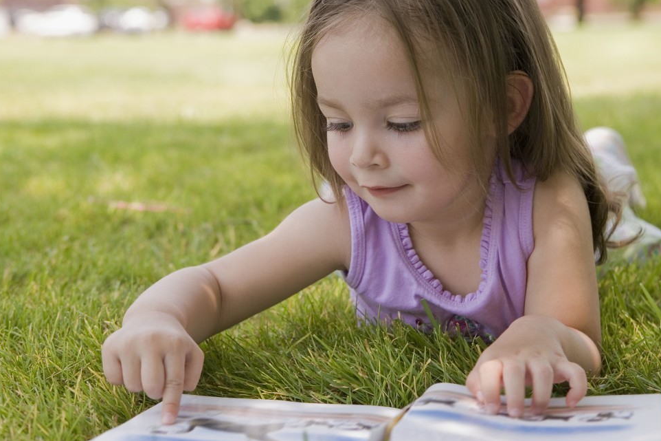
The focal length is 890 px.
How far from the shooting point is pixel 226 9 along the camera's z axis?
156 feet

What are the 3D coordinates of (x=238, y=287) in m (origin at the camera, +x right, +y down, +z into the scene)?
(-0.20, 0.15, 1.99)

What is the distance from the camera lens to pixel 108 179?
400 cm

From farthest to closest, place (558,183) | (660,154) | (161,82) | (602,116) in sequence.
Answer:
(161,82) > (602,116) > (660,154) > (558,183)

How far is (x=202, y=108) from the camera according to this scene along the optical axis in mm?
7339

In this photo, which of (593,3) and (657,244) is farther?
(593,3)

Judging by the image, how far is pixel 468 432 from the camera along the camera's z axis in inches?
54.0

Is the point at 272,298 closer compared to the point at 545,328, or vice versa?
the point at 545,328

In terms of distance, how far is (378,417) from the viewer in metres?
1.52

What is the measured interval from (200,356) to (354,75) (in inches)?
23.8

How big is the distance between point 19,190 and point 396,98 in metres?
2.58

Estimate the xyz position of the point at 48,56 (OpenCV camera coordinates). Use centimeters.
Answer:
(-581, -337, 1858)

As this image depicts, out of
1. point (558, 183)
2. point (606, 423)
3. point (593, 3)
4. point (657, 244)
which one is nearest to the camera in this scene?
point (606, 423)

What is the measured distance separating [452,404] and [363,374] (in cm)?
31

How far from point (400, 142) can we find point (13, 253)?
1.59m

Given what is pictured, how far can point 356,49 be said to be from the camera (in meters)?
1.72

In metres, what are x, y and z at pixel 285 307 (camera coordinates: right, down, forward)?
(-0.11, 0.22, 2.25)

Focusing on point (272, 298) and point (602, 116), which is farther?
point (602, 116)

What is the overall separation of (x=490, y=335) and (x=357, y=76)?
72cm

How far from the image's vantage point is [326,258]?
209 cm

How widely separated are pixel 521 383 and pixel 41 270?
5.36ft

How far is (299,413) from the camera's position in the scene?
1.58m

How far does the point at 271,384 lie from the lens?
1.79m
